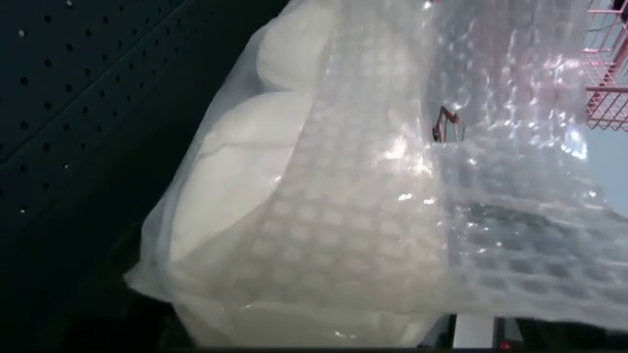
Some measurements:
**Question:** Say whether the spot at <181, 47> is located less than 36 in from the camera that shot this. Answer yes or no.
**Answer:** Yes

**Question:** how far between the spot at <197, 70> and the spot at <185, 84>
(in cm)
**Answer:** Approximately 2.9 cm

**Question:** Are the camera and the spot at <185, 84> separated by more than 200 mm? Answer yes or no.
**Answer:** Yes

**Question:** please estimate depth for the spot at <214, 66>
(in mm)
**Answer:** Approximately 385 mm

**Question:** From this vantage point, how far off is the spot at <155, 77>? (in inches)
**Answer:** Approximately 14.0 in

